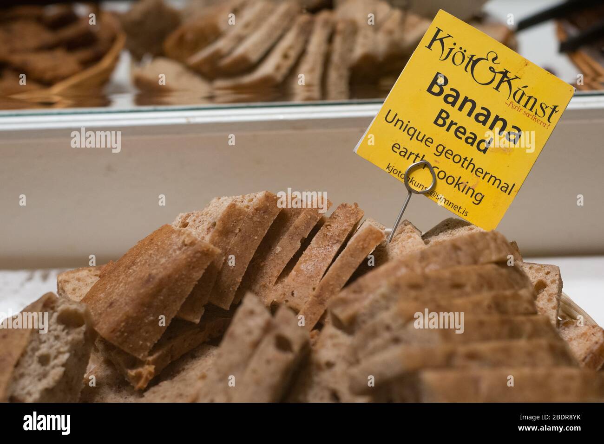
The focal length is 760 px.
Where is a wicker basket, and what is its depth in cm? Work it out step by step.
Pixel: (86, 75)
Edges: (28, 100), (124, 38)
Span in pixels = √((124 - 28)² + (100 - 38)²) = 114 px
Physical span ≈ 10.1 cm
Depth = focal length · physical span / span in pixels = 760 · 10.1 / 114 = 67.3 cm
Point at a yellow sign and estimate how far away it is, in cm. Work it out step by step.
Pixel: (467, 120)
Edges: (434, 200), (499, 42)
Span in pixels = √((499 - 434)² + (200 - 42)²) = 171 px
Physical span ≈ 9.1 cm
Depth = focal length · physical span / span in pixels = 760 · 9.1 / 171 = 40.4 cm
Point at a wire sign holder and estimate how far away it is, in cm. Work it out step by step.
Pixel: (412, 191)
Edges: (388, 242), (428, 161)
Span in pixels = √((428 - 388)² + (242 - 161)²) = 90 px
Physical span ≈ 4.9 cm
Depth = focal length · physical span / span in pixels = 760 · 4.9 / 90 = 41.4 cm
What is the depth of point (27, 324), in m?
0.355
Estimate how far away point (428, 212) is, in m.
0.541
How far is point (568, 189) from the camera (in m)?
0.524
